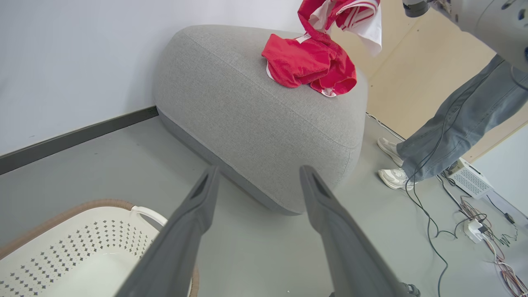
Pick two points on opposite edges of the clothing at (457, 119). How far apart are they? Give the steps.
Real size: about 23.5 cm
Endpoints: (443, 102), (477, 141)
Size in the image = sqrt((477 - 443)^2 + (141 - 102)^2) = 52 px
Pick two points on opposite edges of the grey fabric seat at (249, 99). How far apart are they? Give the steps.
Real size: about 51.1 cm
Endpoints: (165, 48), (355, 164)
Size in the image = sqrt((355 - 165)^2 + (164 - 48)^2) = 223 px
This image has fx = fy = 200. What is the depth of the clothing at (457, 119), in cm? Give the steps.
Distance from the camera = focal length * real size / size in the image = 200 * 23.5 / 52 = 90.4 cm
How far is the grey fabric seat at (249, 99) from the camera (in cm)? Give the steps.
Distance from the camera = focal length * real size / size in the image = 200 * 51.1 / 223 = 45.8 cm
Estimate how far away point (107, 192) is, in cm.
42.9
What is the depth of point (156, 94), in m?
0.525
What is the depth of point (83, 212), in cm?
27.1
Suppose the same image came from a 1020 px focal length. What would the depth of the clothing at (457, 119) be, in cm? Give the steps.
Distance from the camera = focal length * real size / size in the image = 1020 * 23.5 / 52 = 461.0 cm
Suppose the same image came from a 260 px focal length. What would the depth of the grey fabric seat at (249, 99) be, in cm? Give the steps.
Distance from the camera = focal length * real size / size in the image = 260 * 51.1 / 223 = 59.6 cm
